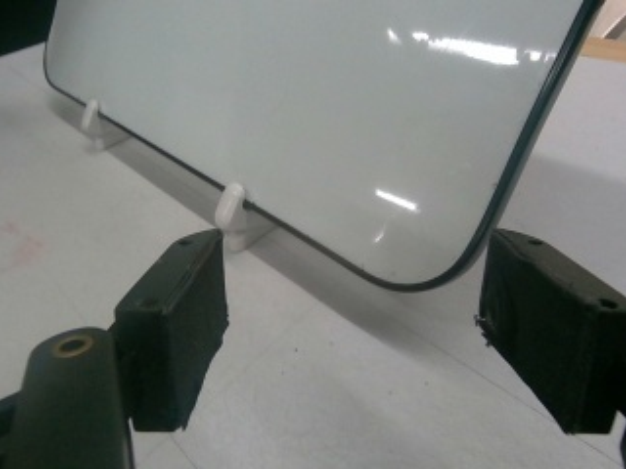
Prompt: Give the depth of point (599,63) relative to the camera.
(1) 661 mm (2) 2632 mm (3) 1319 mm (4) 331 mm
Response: 4

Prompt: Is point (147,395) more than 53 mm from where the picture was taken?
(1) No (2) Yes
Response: 2

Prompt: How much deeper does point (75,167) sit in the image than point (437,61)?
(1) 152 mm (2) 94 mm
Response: 1

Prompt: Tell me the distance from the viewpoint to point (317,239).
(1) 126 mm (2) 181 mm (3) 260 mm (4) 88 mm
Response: 2

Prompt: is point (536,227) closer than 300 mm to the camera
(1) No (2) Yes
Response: 2

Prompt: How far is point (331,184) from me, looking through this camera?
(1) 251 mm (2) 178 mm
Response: 2

